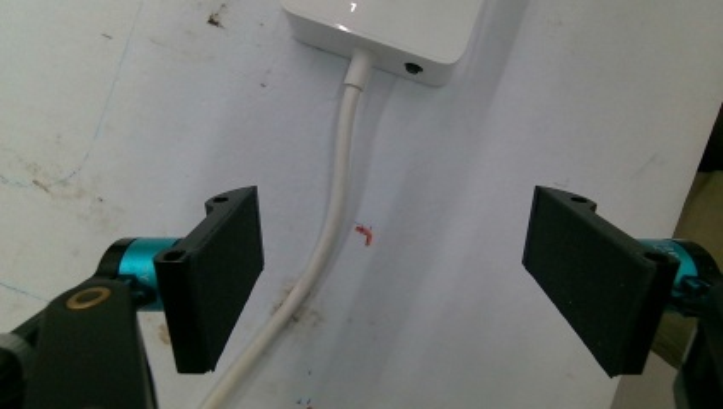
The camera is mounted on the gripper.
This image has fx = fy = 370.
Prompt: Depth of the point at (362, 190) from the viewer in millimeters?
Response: 188 mm.

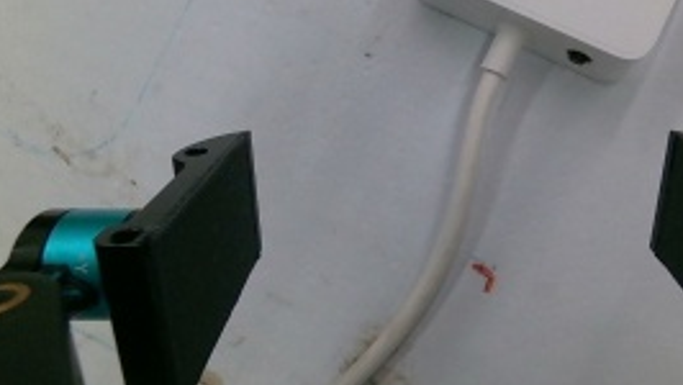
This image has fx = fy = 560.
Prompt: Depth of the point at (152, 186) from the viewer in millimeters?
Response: 226 mm.

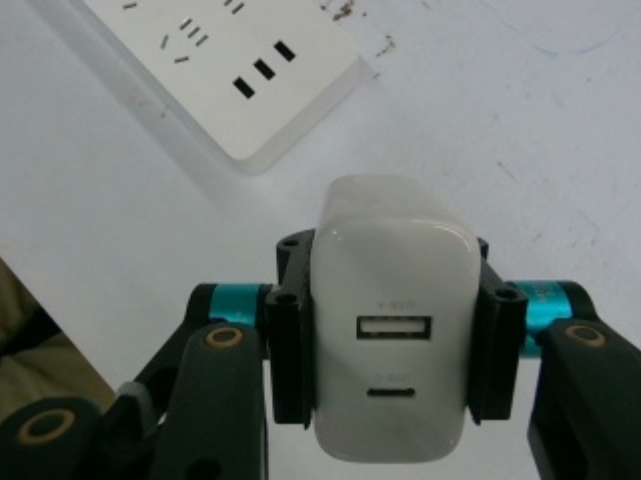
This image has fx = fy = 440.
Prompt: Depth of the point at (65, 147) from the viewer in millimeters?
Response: 254 mm.

